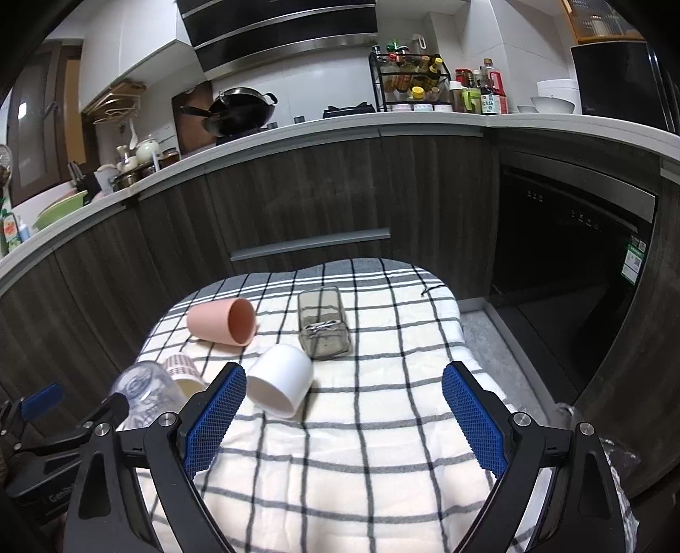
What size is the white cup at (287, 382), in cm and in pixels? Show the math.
Real span ≈ 6.3 cm
Opposite edges: (253, 364), (306, 393)
Apparent span = √((306 − 253)² + (393 − 364)²) = 60 px
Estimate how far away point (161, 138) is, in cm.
106.8
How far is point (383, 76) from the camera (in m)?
0.867
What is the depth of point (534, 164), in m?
0.509
